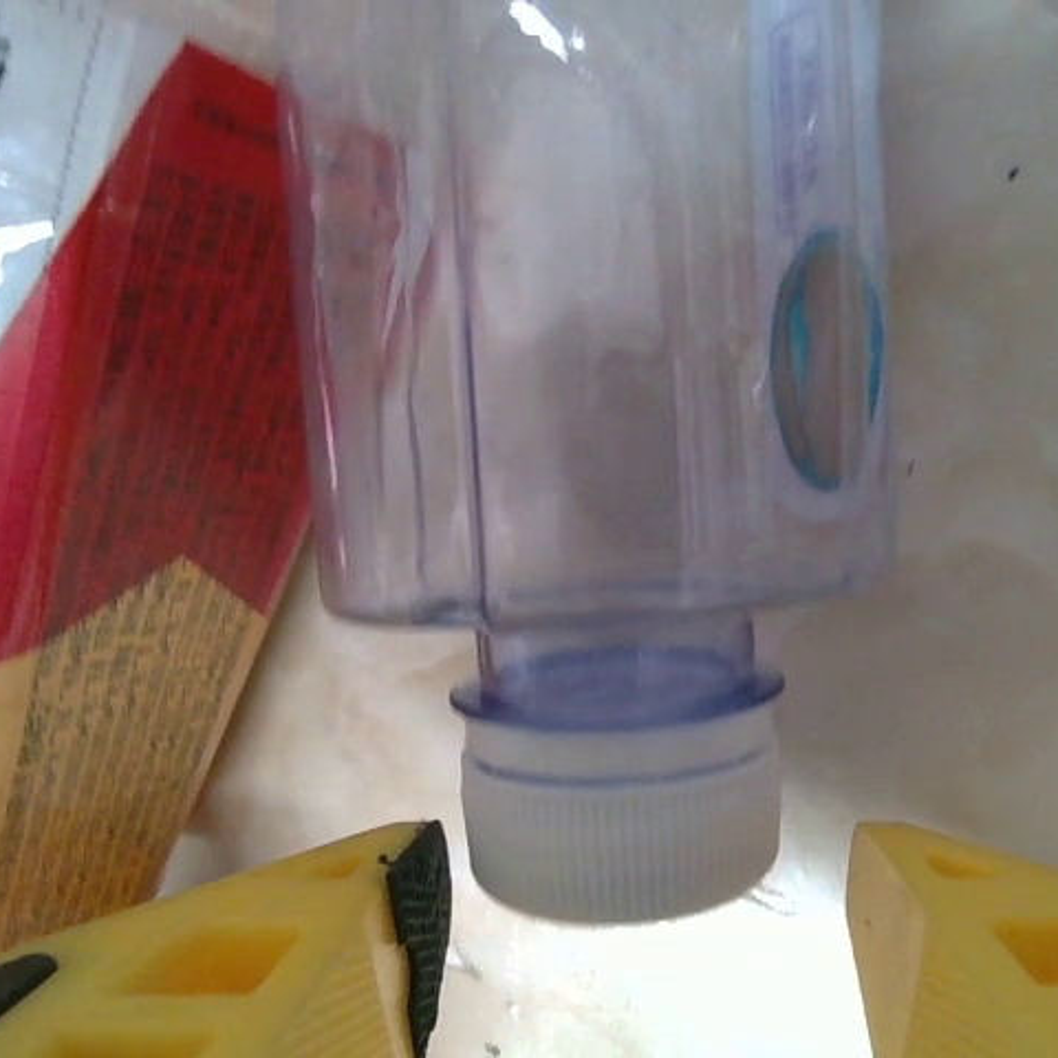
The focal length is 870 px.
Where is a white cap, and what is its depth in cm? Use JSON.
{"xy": [644, 825], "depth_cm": 7.5}
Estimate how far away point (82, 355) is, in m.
0.084
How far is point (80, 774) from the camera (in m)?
0.112
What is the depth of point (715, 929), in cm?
11.6
